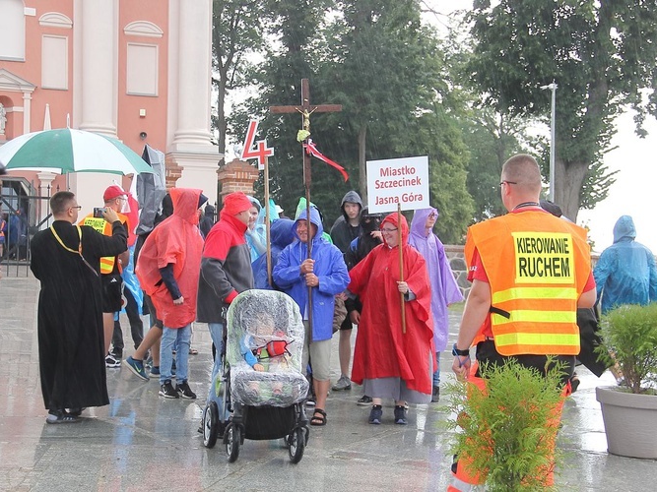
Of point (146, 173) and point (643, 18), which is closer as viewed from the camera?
point (146, 173)

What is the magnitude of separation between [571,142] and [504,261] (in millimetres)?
29567

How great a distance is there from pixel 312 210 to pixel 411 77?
130ft

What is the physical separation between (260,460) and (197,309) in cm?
204

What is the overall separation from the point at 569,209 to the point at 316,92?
1800 centimetres

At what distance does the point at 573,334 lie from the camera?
5.23m

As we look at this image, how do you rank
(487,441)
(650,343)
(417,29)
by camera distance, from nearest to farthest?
1. (487,441)
2. (650,343)
3. (417,29)

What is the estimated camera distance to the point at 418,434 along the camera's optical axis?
8022 mm

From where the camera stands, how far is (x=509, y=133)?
6873 cm

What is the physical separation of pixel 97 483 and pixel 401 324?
317 cm

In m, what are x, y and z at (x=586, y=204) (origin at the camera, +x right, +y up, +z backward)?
(11.18, 1.81, -42.94)

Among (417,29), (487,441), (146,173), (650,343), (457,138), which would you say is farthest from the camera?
(457,138)

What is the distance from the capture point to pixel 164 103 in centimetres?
3561

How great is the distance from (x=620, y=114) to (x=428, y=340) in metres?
28.4

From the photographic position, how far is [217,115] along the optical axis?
53263 mm

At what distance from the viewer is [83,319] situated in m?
7.86

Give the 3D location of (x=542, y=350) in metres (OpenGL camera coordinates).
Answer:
(1.11, -0.54, -5.12)

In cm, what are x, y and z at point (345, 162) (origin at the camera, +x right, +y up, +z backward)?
(82, 405, -4816)

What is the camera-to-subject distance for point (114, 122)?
35.0 metres

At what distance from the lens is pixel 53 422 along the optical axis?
25.6 feet

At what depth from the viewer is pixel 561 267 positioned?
5225mm

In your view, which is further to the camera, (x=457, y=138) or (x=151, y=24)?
(x=457, y=138)
